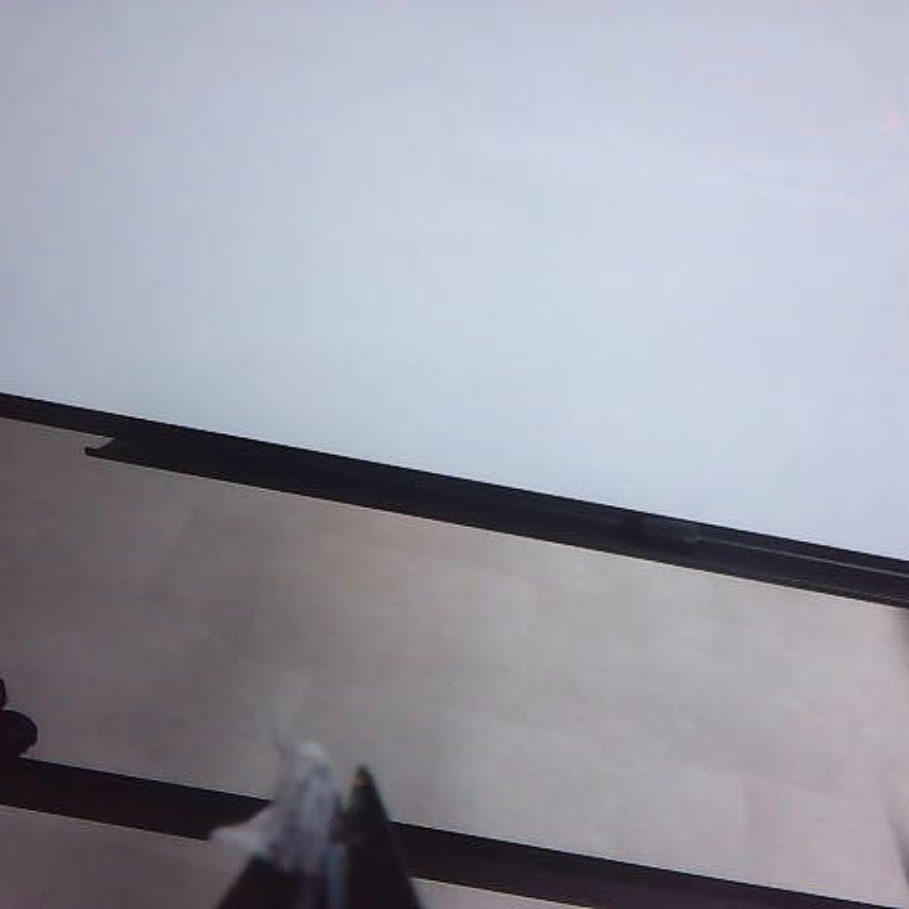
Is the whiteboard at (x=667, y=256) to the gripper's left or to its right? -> right
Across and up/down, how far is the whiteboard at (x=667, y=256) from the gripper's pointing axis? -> 12 centimetres right and 4 centimetres down
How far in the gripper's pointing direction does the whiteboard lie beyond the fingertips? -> 34 centimetres
